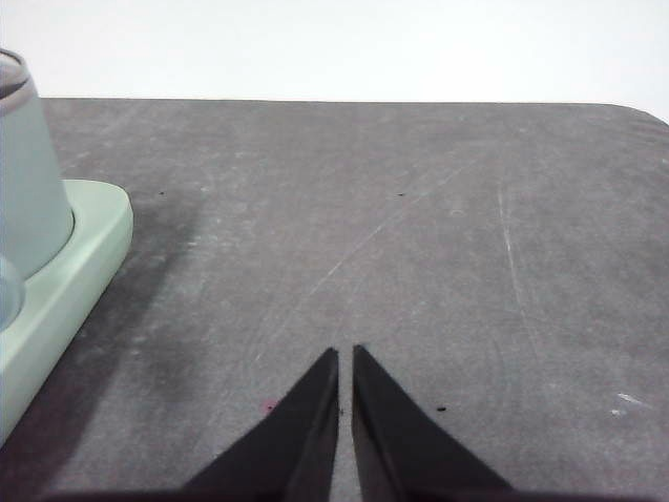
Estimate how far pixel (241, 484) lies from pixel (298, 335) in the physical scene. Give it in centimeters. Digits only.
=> 22.7
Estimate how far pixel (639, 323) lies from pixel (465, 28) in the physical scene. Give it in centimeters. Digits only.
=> 47.4
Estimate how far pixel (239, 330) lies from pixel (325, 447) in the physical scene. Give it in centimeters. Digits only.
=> 21.2
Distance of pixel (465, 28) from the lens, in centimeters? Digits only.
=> 63.0
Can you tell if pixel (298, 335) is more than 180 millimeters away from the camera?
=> Yes
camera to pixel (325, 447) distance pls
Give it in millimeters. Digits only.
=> 93
